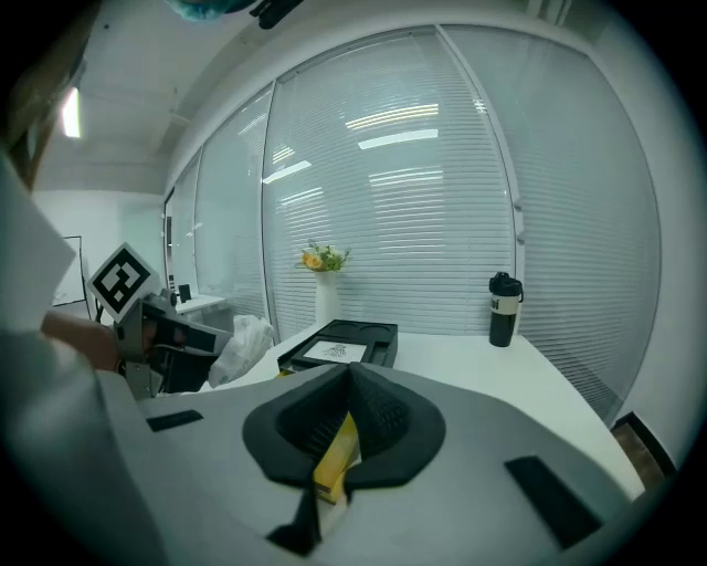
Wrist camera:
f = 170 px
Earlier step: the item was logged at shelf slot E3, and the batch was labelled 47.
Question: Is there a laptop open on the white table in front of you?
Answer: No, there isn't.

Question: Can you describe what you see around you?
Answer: A white table stands against glass panels with closed blinds, holding a vase of flowers, a black tray-like case and a dark bottle with a pale band. A gripper with black fingers is in the foreground, with something yellow visible between them. To the left are a crumpled whitish plastic bag and another device with a black-and-white square marker.

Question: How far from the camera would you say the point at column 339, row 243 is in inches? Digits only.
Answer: 26

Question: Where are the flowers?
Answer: The flowers are in a white vase on the table.

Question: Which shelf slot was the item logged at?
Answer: Slot E3.

